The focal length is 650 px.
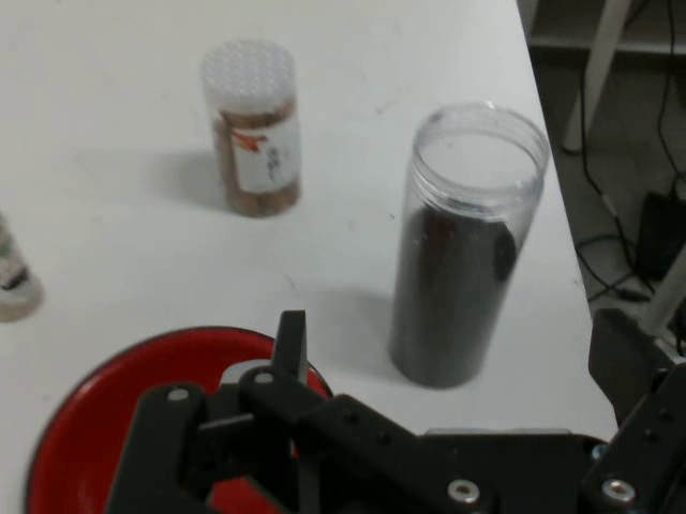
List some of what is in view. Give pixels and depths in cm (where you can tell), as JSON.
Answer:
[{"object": "clear jar", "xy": [464, 268]}, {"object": "white lid", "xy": [249, 73], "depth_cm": 42.8}, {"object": "red bowl", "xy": [98, 418], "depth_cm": 35.1}]

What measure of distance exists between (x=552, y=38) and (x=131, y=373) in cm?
111.7

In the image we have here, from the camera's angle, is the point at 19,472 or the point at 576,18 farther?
the point at 576,18

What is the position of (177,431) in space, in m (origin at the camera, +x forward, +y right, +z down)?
(0.117, -0.030, 0.031)

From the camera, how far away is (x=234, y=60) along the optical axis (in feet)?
1.436

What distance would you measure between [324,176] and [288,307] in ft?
0.441

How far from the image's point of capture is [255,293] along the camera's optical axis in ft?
1.501

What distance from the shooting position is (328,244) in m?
0.487

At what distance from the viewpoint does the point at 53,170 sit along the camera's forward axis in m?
0.538

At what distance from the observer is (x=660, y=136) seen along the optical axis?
1373mm

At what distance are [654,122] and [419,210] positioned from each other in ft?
4.236

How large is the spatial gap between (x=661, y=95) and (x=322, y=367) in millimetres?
1336

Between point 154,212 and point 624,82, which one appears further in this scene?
point 624,82

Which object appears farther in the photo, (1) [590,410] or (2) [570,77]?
(2) [570,77]

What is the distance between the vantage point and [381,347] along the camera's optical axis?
0.431 meters

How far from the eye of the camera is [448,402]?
406 millimetres

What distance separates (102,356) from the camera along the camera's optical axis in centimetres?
42.7

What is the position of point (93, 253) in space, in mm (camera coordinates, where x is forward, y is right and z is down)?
(481, -184, -2)
